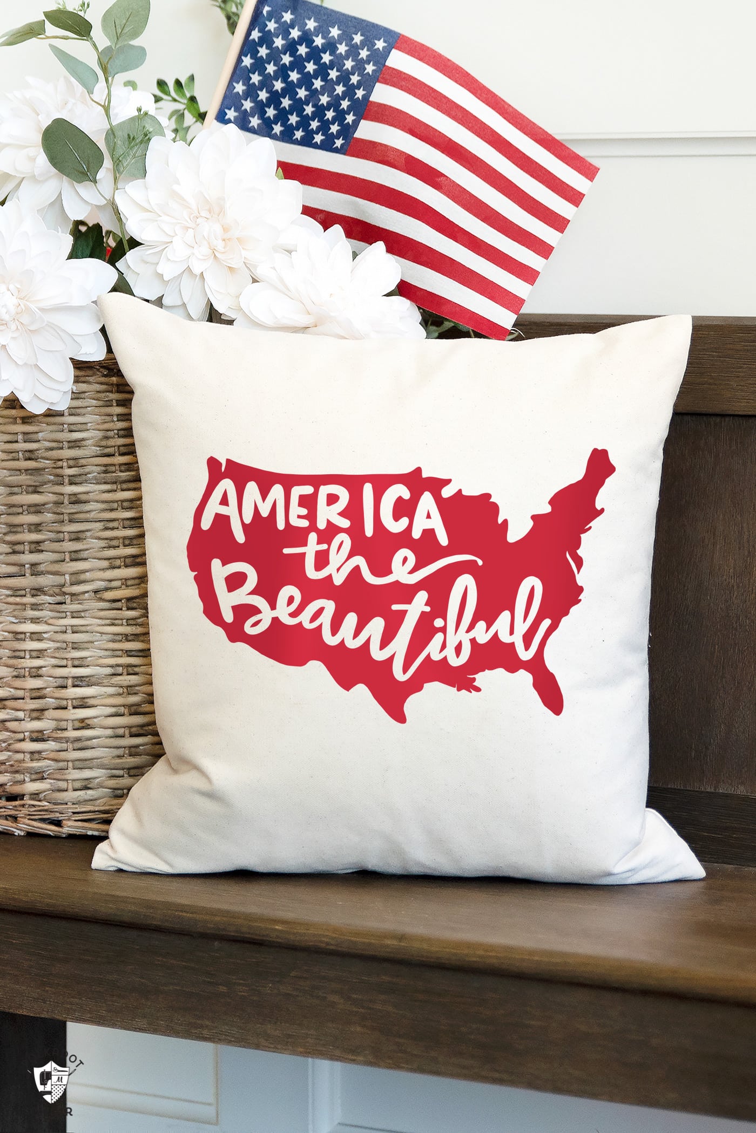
[request] Measure the surface at (85, 461) to the pillow at (397, 598), straight line. Give it in mm.
[reply] 290 mm
[request] Is the white flower at (205, 219) more than 3000 mm from where the picture was taken? True or false?
[reply] false
[request] Depth reading at the pillow at (397, 598)? Give it in mm.
[reply] 1013 mm
[request] distance from camera to the surface at (304, 506)? Give it in mm.
[reply] 1024 mm
